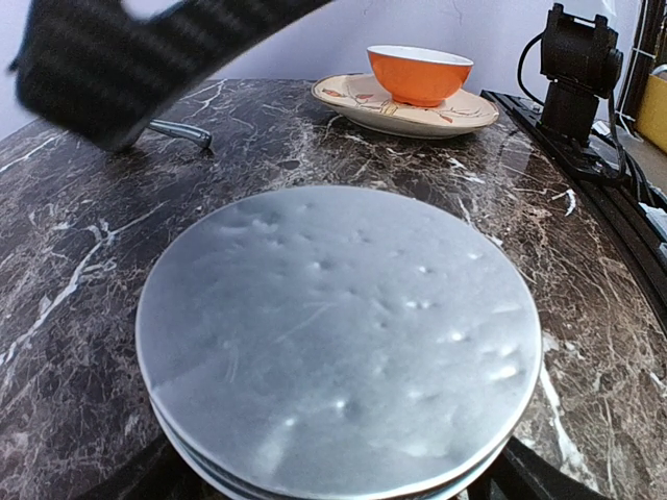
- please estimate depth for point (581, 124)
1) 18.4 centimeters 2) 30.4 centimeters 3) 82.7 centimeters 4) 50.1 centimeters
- 2) 30.4 centimeters
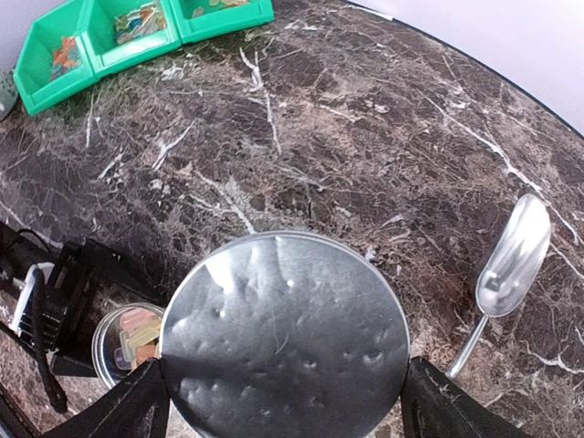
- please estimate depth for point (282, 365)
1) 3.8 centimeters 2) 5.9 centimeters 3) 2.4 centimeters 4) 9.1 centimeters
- 4) 9.1 centimeters
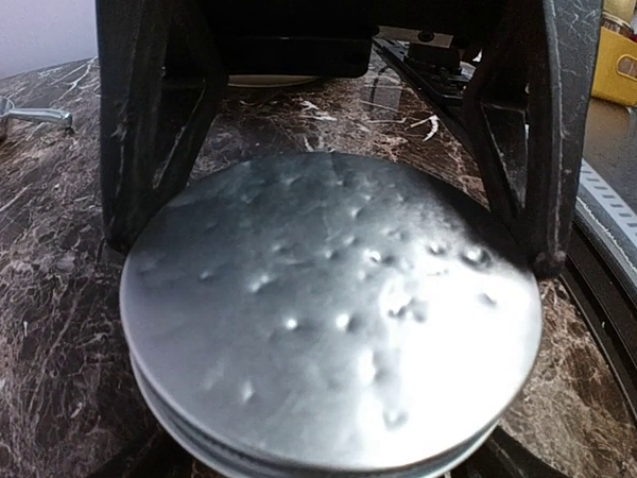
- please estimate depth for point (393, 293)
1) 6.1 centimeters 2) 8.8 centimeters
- 1) 6.1 centimeters
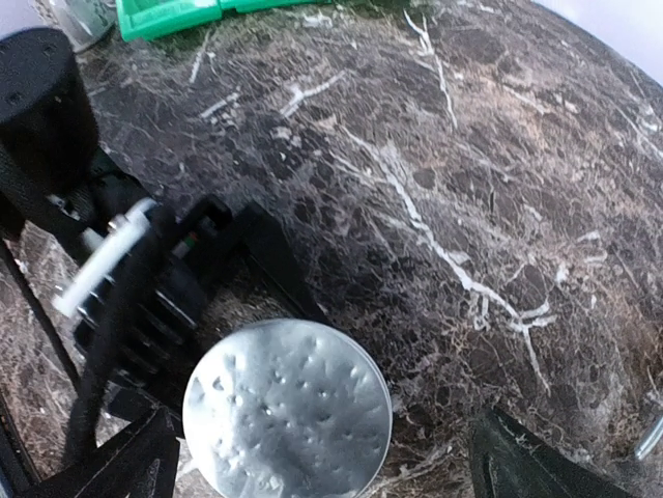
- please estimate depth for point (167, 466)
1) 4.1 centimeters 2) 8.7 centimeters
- 2) 8.7 centimeters
